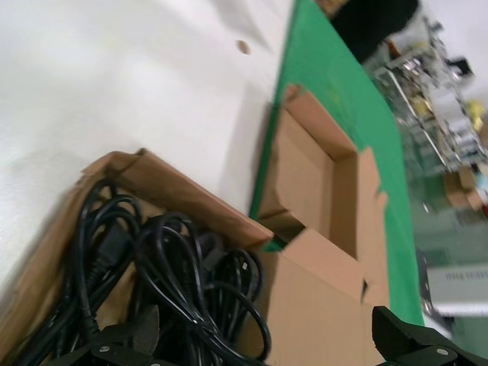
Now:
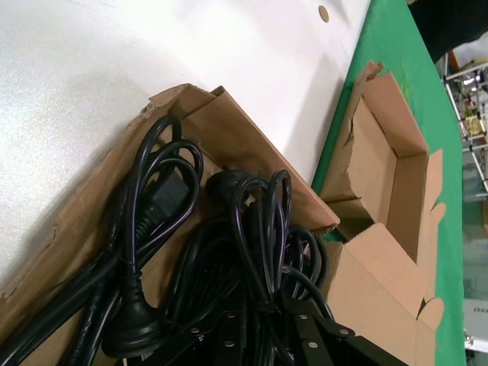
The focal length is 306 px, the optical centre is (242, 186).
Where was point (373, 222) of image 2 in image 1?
[305, 228]
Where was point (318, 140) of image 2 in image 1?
[252, 162]
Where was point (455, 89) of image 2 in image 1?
[398, 74]
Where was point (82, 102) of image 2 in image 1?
[26, 180]
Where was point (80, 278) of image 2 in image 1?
[44, 329]
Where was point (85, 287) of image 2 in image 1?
[49, 336]
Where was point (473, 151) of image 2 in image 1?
[425, 129]
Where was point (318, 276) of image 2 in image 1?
[257, 284]
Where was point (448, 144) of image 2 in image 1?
[386, 137]
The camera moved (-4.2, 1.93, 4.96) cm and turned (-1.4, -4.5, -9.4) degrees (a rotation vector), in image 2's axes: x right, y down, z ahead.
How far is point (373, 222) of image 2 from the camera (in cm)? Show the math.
In image 1: (305, 228)
Lens distortion: small
With the camera's turn undone = (305, 228) rotated by (1.4, 4.5, 9.4) degrees = (323, 233)
Parallax in x = 323 - 373 = -50 px
Pixels from centre = 323 - 242 = 81 px
Depth = (focal length × move right - pixels from centre × move ahead) / parallax = (306 × (-4.2) - 81 × 4.96) / (-50) = (-1285.2 - 401.76) / (-50) = -1686.96 / (-50) = 33.7 cm
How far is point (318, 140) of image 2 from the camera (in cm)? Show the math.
In image 1: (252, 162)
Lens distortion: small
With the camera's turn undone = (252, 162) rotated by (1.4, 4.5, 9.4) degrees = (281, 158)
Parallax in x = 281 - 318 = -37 px
Pixels from centre = 281 - 242 = 39 px
Depth = (focal length × move right - pixels from centre × move ahead) / parallax = (306 × (-4.2) - 39 × 4.96) / (-37) = (-1285.2 - 193.44) / (-37) = -1478.64 / (-37) = 40.0 cm
